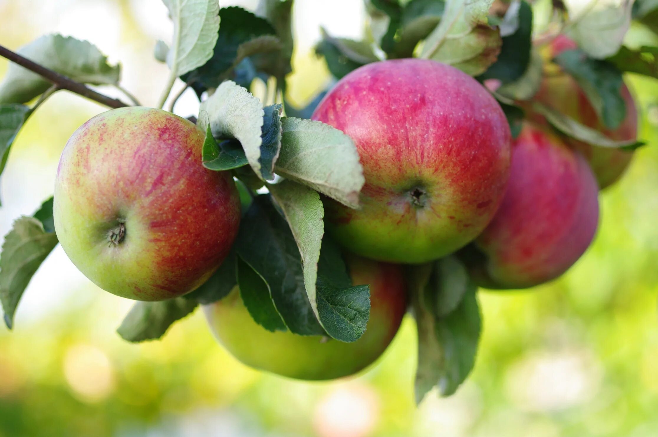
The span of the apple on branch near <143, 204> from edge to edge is 0.070 meters.
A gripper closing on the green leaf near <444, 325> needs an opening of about 0.030 meters.
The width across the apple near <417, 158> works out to 0.079 meters.
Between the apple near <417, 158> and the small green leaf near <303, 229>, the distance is 0.055 meters.
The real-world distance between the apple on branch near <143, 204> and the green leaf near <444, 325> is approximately 0.174 meters.
